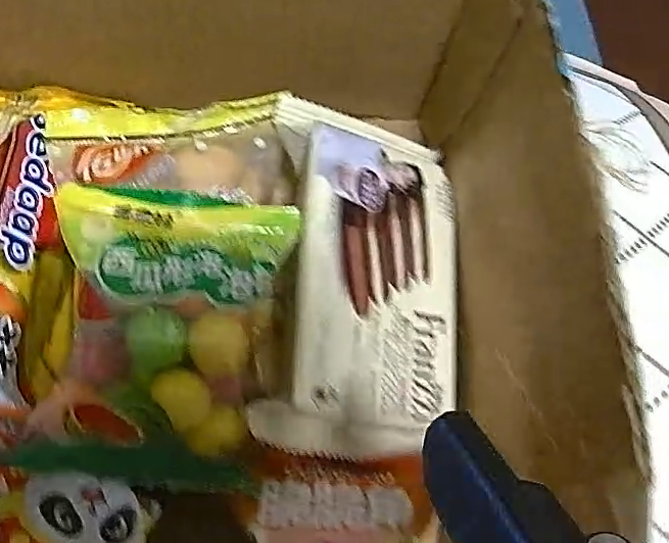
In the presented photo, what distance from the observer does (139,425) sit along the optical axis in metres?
0.161

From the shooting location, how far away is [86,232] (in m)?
0.168

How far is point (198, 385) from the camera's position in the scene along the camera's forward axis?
16.6 centimetres

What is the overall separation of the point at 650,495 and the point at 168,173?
16.7cm

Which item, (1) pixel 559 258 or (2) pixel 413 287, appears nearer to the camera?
(1) pixel 559 258

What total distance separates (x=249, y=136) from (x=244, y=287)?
0.192 ft

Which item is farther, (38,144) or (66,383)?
(38,144)

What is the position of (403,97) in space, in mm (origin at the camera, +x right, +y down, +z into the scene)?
(29, -68, 244)

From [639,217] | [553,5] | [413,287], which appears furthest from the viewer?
[553,5]

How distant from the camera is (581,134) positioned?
149 millimetres

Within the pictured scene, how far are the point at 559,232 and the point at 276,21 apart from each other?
11.3cm

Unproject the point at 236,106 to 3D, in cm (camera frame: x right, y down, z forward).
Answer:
(-3.2, -5.6, 20.8)

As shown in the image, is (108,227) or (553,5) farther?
(553,5)

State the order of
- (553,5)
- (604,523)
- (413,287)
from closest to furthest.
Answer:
1. (604,523)
2. (413,287)
3. (553,5)

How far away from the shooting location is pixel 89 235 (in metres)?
0.167

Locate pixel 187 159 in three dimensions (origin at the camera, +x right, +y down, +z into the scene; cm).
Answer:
(-4.7, -3.6, 19.9)

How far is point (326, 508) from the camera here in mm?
175

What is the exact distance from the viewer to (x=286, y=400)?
17.6 cm

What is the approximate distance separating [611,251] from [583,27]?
0.661 metres

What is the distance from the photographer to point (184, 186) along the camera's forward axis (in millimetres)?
197

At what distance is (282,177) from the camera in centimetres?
20.2

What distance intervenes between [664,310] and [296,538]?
0.186 m

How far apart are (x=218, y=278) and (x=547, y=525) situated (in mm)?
114
